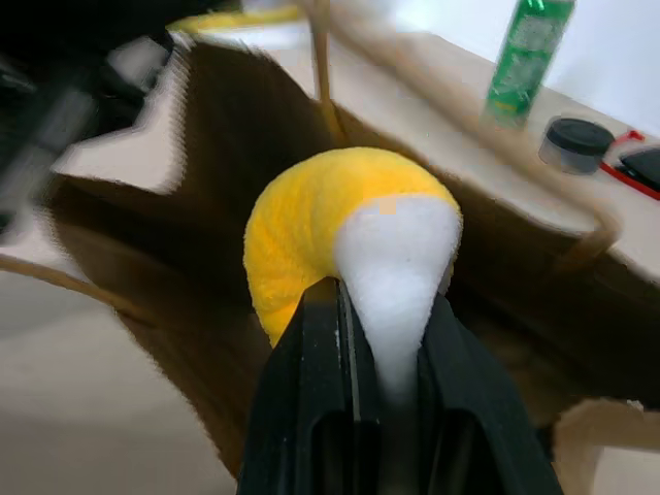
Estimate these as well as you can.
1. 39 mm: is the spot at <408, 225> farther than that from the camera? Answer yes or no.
yes
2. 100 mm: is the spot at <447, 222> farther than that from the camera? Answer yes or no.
no
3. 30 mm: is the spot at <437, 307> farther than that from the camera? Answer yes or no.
yes
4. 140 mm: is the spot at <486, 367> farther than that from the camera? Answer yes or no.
no
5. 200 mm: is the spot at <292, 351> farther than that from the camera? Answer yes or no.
no
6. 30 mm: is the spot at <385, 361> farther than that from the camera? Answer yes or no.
yes
